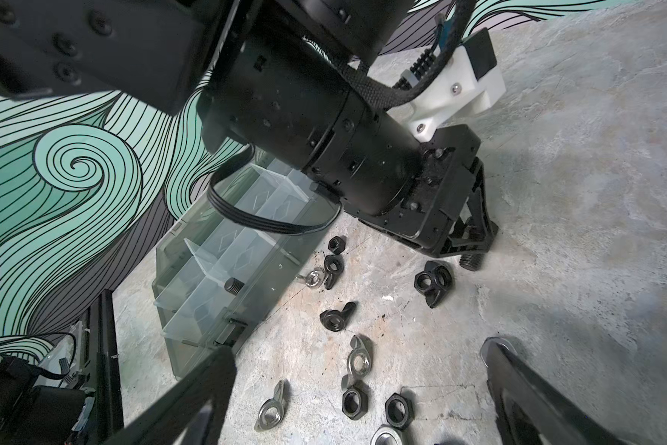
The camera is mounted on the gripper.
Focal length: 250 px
Check whether the black nut @ (399, 406) sits less than 220 millimetres away from the jaw tips.
[A] Yes
[B] No
[A]

Looking at the image, is the screw @ (99, 23) situated on the gripper's left or right?
[A] right
[B] left
[B]

Should the gripper go up or down in the onboard camera view so it's aimed squarely at the screw @ (99, 23)?
[A] up
[B] down
[A]

